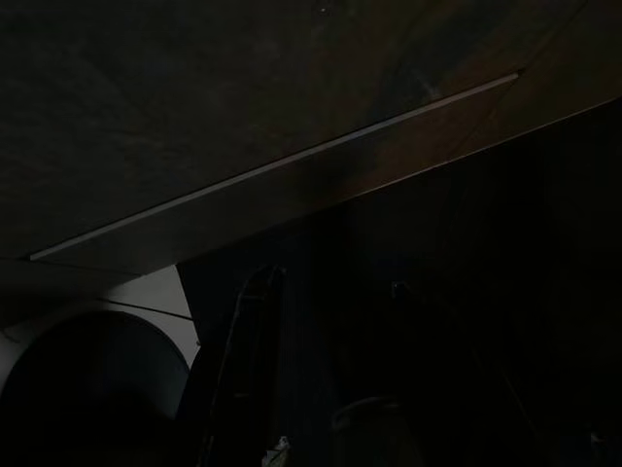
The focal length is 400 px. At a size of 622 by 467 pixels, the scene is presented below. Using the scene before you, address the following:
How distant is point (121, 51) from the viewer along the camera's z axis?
0.526 feet

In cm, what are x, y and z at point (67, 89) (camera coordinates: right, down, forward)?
(-10.8, -6.2, 17.1)

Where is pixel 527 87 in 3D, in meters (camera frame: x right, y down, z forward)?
(0.215, -0.147, 0.398)

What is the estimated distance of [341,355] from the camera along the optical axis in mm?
633

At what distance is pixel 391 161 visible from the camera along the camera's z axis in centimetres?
49.6

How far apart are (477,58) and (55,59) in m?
0.267

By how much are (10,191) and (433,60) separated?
0.280m

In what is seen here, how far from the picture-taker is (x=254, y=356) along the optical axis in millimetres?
71

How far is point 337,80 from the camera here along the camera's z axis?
24.6cm

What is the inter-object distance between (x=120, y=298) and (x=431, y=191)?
546 millimetres

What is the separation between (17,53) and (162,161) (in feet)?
0.406

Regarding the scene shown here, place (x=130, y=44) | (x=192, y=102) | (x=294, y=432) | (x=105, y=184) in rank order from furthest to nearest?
(x=294, y=432)
(x=105, y=184)
(x=192, y=102)
(x=130, y=44)

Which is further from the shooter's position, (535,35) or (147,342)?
(147,342)

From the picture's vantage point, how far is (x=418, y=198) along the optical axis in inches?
25.61

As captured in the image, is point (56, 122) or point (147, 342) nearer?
point (56, 122)

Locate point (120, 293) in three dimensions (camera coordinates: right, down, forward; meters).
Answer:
(-0.326, 0.102, 0.659)

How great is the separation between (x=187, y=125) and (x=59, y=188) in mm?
95

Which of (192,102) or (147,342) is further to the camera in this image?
(147,342)

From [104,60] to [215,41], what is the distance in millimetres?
47

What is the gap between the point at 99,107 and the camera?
7.42 inches

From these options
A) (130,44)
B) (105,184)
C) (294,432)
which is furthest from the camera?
(294,432)

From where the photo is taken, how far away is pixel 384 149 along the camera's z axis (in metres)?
0.426

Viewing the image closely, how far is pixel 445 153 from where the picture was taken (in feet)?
1.866
